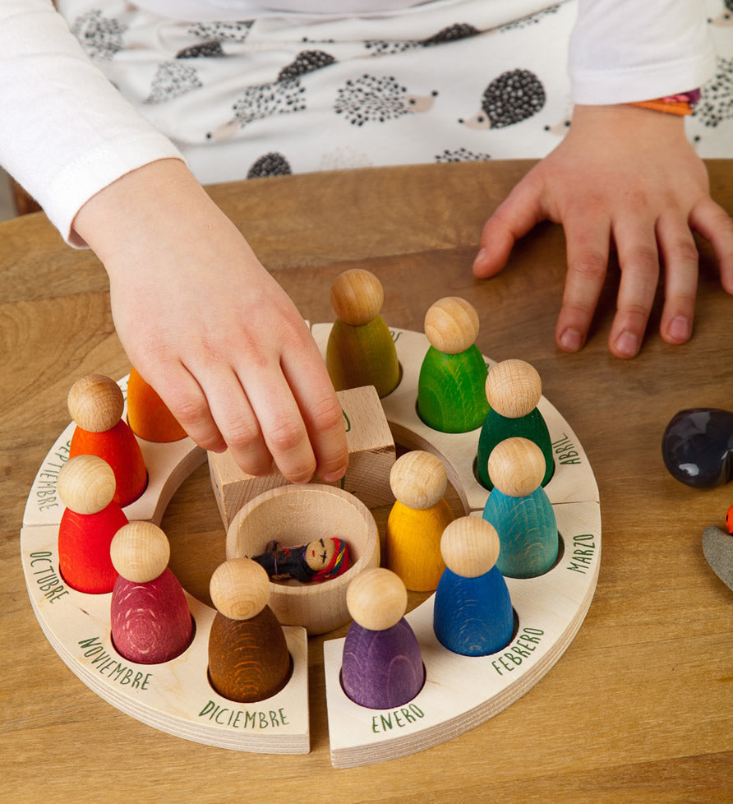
In camera coordinates, the orange peg doll at (107, 433) has a depth of 0.699 m.
The scene depth at the wooden peg doll at (245, 635) is 0.600 m.
Measured from the camera, the wooden perpetual calendar ring is 0.607 m away.
The distance between the lens and the curved wooden segment at (168, 681) is 0.626 m.
The distance from the camera to the wooden bowl is 0.695 m.
The camera's distance to the spot at pixel (237, 496) comes out to 0.691 m.
A straight line from the wooden perpetual calendar ring at (349, 723) to the spot at pixel (66, 687) would be 0.145 m long.
Seen from the camera, the spot at pixel (66, 687) lies at a depth of 0.641 m.
